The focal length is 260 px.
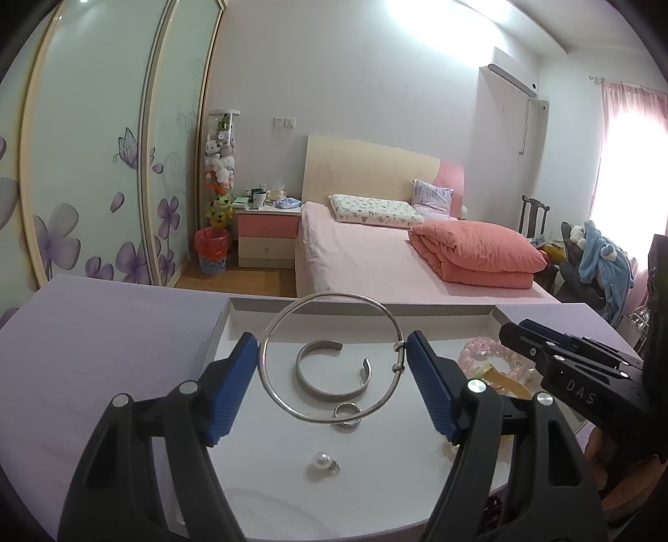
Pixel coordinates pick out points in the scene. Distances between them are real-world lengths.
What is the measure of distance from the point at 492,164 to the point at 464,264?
1.919m

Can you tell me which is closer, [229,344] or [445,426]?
[445,426]

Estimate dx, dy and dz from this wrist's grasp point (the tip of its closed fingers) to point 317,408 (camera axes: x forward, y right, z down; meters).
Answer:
(0.048, -0.012, 0.070)

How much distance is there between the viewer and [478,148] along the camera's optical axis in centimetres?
207.7

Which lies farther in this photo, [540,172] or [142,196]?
[540,172]

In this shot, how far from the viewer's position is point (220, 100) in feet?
5.176

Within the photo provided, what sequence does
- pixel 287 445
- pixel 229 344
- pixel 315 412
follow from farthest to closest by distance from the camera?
1. pixel 229 344
2. pixel 315 412
3. pixel 287 445

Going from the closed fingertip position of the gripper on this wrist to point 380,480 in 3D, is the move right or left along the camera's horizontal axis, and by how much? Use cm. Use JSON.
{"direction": "right", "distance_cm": 3.2}

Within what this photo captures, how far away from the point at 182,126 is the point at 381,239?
1.565 meters

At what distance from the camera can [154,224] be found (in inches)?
47.28

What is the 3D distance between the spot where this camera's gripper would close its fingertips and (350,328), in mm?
133

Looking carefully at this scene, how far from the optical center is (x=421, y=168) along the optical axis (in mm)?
2039

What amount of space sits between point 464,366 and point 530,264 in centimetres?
128.4

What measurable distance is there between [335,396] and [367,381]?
0.032 m

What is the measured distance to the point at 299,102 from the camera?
5.630 ft

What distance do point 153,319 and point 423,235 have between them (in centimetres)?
145.5

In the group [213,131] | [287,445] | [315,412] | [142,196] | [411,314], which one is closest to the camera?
[287,445]

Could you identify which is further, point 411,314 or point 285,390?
point 411,314

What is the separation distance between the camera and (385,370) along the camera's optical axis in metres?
0.223

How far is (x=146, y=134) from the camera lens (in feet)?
2.927

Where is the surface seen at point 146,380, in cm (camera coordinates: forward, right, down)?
(16.3, -16.1, 9.3)

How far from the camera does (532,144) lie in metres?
2.103

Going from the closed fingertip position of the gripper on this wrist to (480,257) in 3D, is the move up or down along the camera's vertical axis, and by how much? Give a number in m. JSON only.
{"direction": "up", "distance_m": 0.107}

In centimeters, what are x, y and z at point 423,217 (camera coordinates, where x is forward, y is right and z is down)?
(189.8, 71.2, -43.6)

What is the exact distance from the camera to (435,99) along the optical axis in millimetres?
1820

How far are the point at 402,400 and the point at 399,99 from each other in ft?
7.641

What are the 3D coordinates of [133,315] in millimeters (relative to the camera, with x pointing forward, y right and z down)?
(227, -230, 50)
